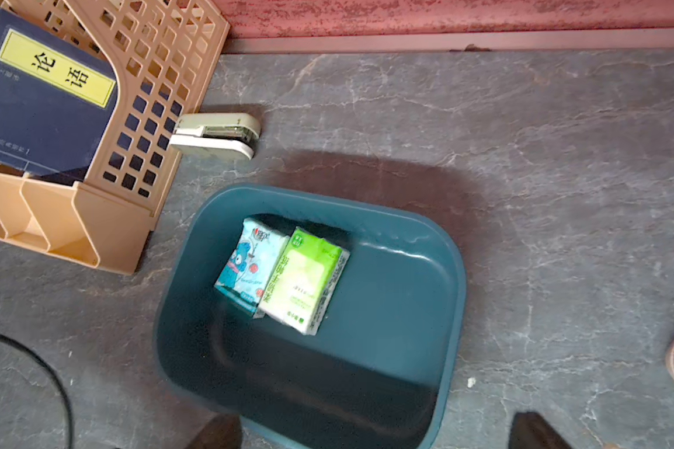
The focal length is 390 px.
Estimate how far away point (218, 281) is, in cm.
36.2
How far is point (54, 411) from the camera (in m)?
0.414
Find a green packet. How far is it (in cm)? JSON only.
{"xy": [312, 261], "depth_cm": 33.6}
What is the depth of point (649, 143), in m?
0.308
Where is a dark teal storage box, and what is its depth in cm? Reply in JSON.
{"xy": [343, 393], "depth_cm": 32.3}
